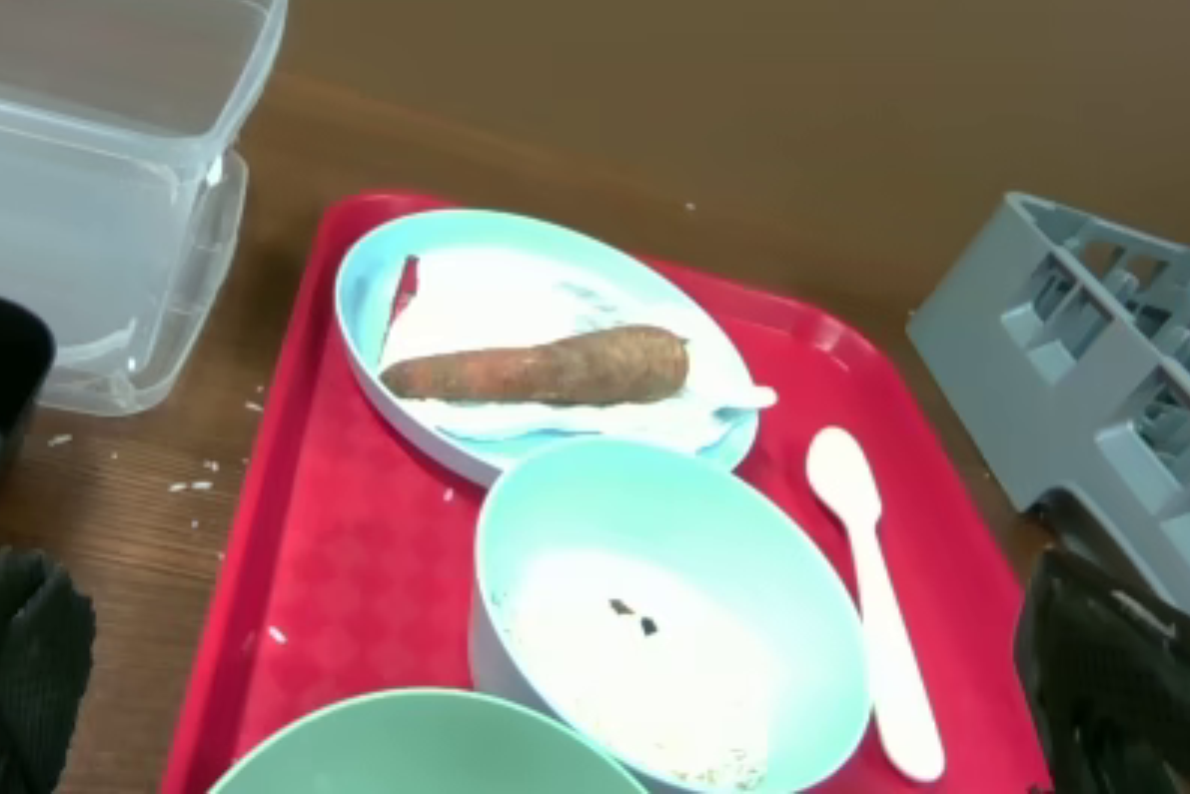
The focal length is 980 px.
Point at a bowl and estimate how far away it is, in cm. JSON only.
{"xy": [615, 519], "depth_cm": 32.6}
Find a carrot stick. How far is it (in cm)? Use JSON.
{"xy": [621, 364], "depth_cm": 38.8}
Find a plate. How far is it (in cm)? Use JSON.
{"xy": [448, 229], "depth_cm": 46.1}
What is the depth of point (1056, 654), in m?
0.088
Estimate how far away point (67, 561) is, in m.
0.271
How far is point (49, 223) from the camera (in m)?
0.381
